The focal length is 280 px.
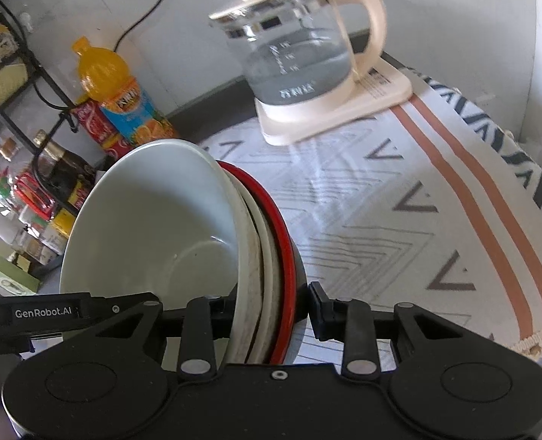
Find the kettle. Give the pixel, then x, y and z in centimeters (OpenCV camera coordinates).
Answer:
(297, 58), at (2.9, -18.4, 28.5)

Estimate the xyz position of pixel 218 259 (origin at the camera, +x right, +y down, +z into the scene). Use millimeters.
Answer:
(-32, 23, 166)

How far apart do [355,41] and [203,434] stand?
0.569 metres

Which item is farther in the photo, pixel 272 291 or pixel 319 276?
pixel 319 276

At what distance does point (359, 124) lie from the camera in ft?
1.138

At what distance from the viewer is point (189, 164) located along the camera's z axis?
0.445 feet

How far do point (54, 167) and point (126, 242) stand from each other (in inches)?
14.52

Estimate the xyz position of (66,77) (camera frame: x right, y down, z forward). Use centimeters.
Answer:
(-39.7, -27.4, 38.8)

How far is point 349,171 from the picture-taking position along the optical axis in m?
0.308

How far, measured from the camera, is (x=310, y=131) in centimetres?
35.3

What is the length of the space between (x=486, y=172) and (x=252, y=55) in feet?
0.974

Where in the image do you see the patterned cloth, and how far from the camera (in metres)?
(403, 214), 0.253 metres

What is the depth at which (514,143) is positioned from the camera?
0.222 metres

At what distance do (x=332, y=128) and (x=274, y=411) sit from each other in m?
0.361

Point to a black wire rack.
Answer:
(25, 93)

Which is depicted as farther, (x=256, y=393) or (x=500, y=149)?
(x=500, y=149)

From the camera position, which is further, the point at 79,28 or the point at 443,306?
the point at 79,28

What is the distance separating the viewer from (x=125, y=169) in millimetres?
146

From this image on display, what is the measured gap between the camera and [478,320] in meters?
0.175

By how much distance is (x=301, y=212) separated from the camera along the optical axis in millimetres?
305
